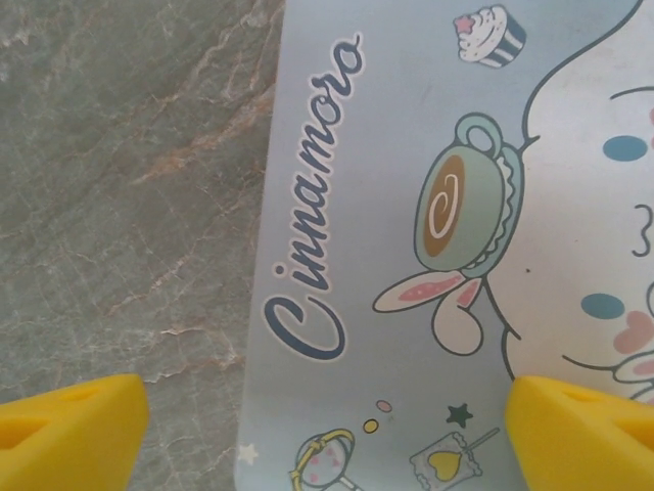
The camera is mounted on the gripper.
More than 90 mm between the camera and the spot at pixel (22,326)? Yes
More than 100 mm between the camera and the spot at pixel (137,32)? Yes
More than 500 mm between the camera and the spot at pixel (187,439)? No
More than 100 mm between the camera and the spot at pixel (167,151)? Yes
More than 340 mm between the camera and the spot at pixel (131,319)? No
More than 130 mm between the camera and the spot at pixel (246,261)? Yes
